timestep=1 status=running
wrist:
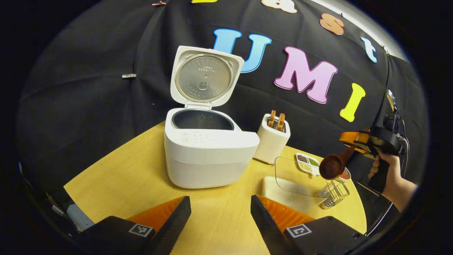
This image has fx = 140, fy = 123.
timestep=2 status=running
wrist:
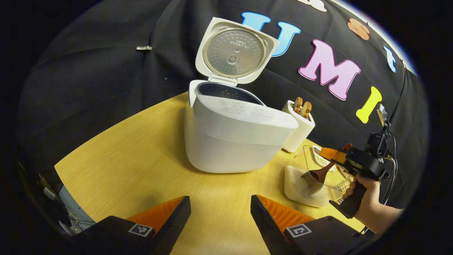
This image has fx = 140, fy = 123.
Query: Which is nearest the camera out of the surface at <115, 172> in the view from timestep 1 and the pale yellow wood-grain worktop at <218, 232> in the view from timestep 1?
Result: pale yellow wood-grain worktop at <218, 232> in the view from timestep 1
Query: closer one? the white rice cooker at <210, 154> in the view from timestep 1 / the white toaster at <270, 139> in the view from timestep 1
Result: white rice cooker
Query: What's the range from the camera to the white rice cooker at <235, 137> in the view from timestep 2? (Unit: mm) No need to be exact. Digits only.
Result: 226
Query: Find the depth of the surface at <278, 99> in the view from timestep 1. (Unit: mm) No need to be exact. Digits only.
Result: 730
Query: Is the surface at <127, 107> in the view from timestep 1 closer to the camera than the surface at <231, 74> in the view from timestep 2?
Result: No
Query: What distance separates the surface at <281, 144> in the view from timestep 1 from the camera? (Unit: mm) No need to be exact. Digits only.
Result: 496
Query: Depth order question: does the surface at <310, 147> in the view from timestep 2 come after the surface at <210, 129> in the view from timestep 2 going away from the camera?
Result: Yes
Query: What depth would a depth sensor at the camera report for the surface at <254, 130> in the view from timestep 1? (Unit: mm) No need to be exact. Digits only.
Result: 822
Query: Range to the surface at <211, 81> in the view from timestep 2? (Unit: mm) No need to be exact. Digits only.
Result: 451
